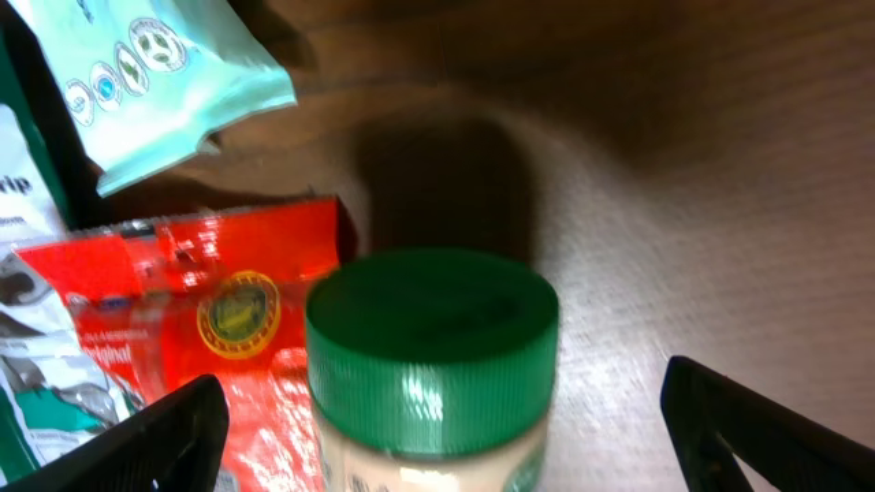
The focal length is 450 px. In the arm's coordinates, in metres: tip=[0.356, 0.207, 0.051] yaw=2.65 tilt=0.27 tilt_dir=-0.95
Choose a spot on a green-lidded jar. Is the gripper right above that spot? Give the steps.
Green-lidded jar: at (431, 340)
Spot straight below the gripper: (432, 406)
Error right in the picture ≈ -0.002 m
Error up in the picture ≈ 0.014 m
Picture right, in the arm's axes = (cos(yaw), sin(yaw)) = (cos(2.65), sin(2.65)) = (-0.882, 0.472)
Picture up, in the arm's axes = (-sin(yaw), cos(yaw)) = (-0.472, -0.882)
Move = error right × picture right + error up × picture up = -0.002 × (-0.882, 0.472) + 0.014 × (-0.472, -0.882) = (-0.005, -0.013) m
Target = tip + move = (0.356, 0.207) + (-0.005, -0.013) = (0.351, 0.194) m
Distance to move = √((-0.005)² + (-0.013)²) = 0.014 m
Lined up (within 0.02 m)? 0.014 < 0.02, so yes
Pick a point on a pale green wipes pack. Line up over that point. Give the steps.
Pale green wipes pack: at (151, 69)
Spot straight below the gripper: (432, 406)
Error right in the picture ≈ -0.084 m
Error up in the picture ≈ 0.071 m
Picture right, in the arm's axes = (cos(yaw), sin(yaw)) = (cos(2.65), sin(2.65)) = (-0.882, 0.472)
Picture up, in the arm's axes = (-sin(yaw), cos(yaw)) = (-0.472, -0.882)
Move = error right × picture right + error up × picture up = -0.084 × (-0.882, 0.472) + 0.071 × (-0.472, -0.882) = (0.041, -0.102) m
Target = tip + move = (0.356, 0.207) + (0.041, -0.102) = (0.397, 0.105) m
Distance to move = √(0.041² + (-0.102)²) = 0.110 m
Lined up already (within 0.02 m)? 0.110 ≥ 0.02, so no
